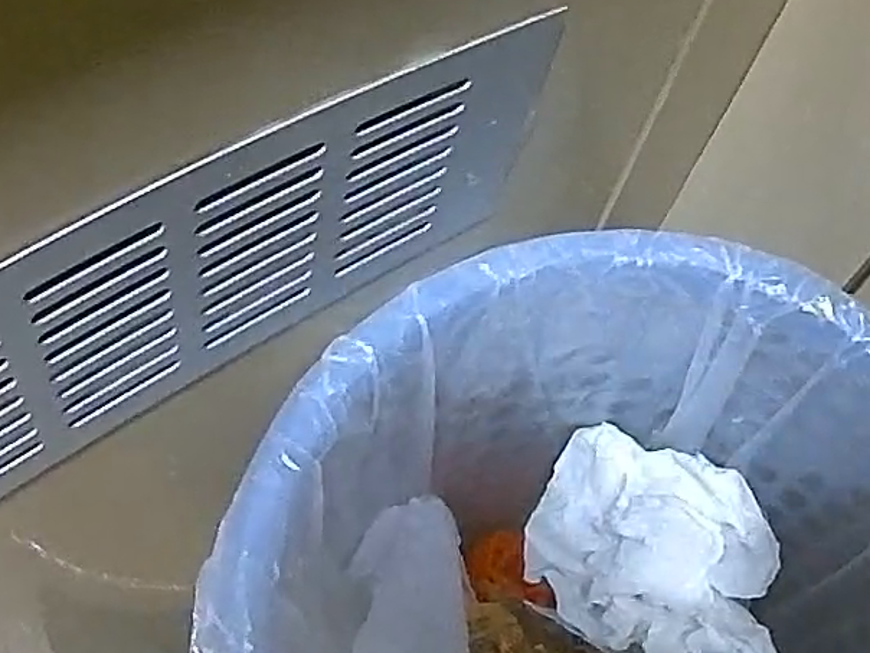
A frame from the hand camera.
Q: If the photo were rotated a quarter turn clockwise, would the silver vent grille end up nearer the top or bottom?
A: Top
Q: Poking the silver vent grille so it moves away from the image's vertical centre line: right or left side?
A: Right
Q: Which side edge of the image is the crumpled white paper towel at x=653, y=558 not close to, left or right?
A: Left
Q: If a crop mistakenly cut the crumpled white paper towel at x=653, y=558 out of the photo, which half was kept, right or left?
A: Left
